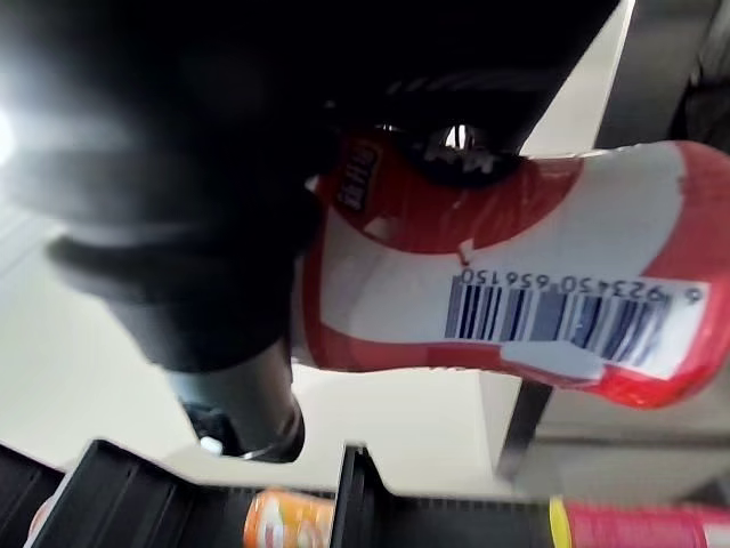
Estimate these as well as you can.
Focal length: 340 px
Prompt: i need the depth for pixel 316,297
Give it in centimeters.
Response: 7.7 cm

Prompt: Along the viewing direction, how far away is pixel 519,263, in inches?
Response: 2.8 in

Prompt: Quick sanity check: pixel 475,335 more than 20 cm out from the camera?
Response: No

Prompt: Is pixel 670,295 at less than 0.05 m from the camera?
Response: No

